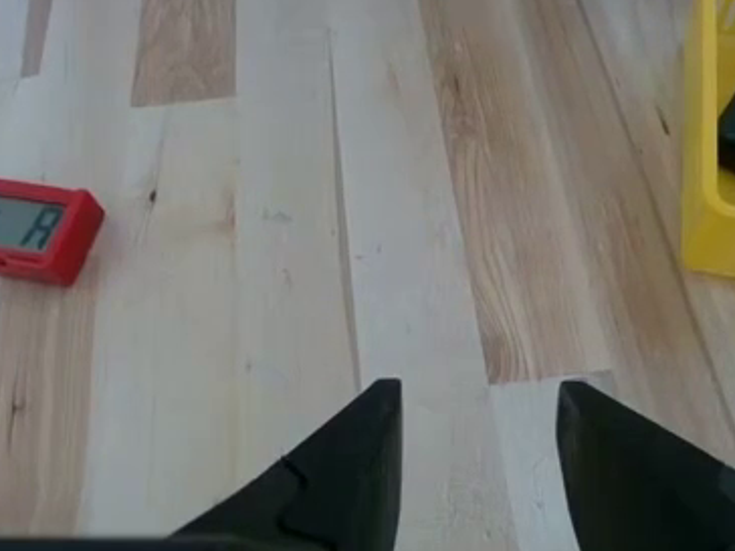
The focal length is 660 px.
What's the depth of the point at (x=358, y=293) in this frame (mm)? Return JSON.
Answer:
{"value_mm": 245}
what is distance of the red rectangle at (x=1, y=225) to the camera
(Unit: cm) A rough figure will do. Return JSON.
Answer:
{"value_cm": 26}
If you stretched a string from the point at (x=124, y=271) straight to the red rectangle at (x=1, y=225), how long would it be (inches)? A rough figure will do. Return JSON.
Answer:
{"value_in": 2}
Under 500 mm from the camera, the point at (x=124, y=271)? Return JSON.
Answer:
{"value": true}
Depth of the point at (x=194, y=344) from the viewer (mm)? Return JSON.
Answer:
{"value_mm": 241}
